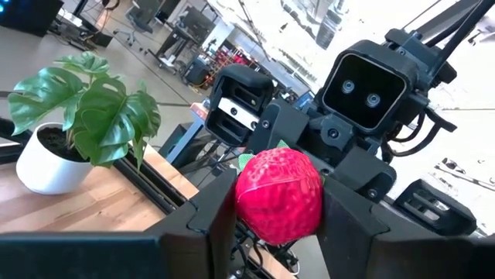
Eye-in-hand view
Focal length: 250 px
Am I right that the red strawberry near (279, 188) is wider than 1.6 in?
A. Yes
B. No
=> B.
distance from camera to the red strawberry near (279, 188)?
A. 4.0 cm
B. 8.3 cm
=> B.
